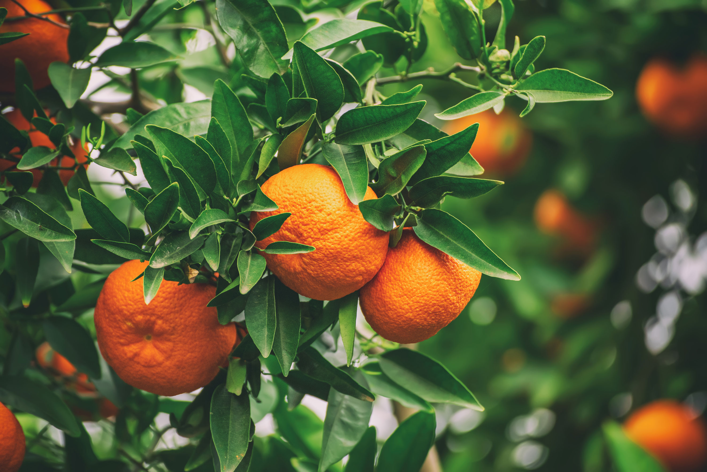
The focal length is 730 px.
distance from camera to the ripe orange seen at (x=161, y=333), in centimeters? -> 38.2
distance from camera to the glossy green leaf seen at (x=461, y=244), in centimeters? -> 36.3
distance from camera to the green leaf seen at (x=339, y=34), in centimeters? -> 39.2
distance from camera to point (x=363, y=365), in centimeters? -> 46.7
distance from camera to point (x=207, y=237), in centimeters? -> 36.4
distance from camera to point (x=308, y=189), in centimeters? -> 35.7
